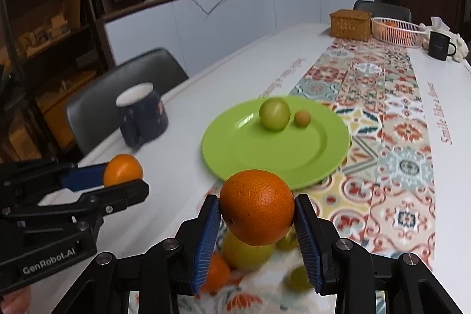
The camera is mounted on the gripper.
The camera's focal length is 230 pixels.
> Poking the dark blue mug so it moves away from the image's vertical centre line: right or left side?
right
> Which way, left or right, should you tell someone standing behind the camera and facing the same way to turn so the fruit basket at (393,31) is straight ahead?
right
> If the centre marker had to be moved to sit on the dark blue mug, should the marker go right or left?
left
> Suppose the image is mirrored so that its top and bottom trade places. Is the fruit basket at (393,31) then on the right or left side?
right
